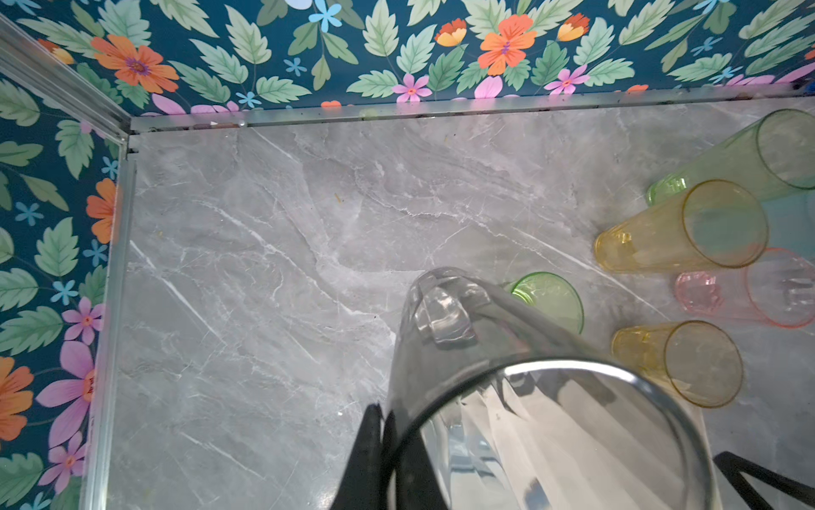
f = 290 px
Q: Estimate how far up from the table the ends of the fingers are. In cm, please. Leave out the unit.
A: 30.5
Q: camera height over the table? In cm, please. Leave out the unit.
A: 40.7
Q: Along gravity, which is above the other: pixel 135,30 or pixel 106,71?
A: pixel 135,30
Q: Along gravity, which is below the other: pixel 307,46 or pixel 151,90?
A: pixel 151,90
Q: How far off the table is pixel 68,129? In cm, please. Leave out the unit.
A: 2.9
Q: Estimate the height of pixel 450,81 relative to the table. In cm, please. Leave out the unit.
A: 2.0
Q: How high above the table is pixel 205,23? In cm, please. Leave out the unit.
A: 12.1
